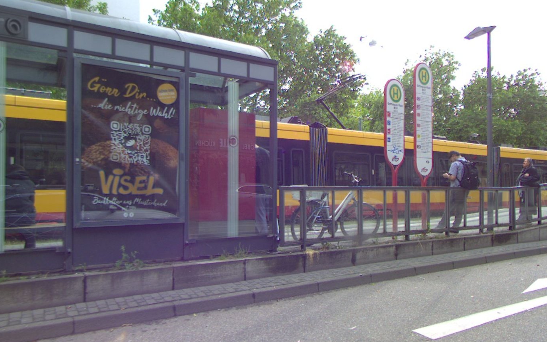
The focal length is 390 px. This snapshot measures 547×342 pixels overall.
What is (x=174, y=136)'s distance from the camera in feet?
16.1

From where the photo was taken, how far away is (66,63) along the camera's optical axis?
4.27m

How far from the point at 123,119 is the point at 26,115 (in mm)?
5768

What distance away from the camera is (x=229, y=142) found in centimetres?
560

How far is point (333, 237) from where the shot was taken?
249 inches

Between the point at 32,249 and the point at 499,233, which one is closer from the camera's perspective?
the point at 32,249

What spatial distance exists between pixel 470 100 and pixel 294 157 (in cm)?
5567

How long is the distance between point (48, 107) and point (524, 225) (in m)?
11.5

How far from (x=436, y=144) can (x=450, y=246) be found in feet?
34.7

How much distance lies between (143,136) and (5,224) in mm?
1765

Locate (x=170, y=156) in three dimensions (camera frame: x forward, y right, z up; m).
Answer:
(4.93, -1.31, 0.17)

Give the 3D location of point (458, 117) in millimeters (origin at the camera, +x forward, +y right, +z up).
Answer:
(53980, 24662, 6874)

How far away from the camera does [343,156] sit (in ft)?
57.9

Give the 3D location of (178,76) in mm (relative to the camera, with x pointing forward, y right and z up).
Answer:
(4987, -1228, 1165)

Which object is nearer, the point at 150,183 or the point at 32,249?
the point at 150,183

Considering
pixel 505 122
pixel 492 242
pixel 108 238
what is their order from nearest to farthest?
pixel 108 238 → pixel 492 242 → pixel 505 122

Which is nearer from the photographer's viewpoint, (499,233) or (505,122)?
(499,233)

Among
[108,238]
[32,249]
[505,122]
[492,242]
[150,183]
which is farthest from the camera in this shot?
[505,122]

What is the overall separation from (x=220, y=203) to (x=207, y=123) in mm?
1084

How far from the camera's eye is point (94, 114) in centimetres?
445

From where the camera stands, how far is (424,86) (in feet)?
26.4

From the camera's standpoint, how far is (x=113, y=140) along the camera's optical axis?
4594mm

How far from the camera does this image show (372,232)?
6.85 m
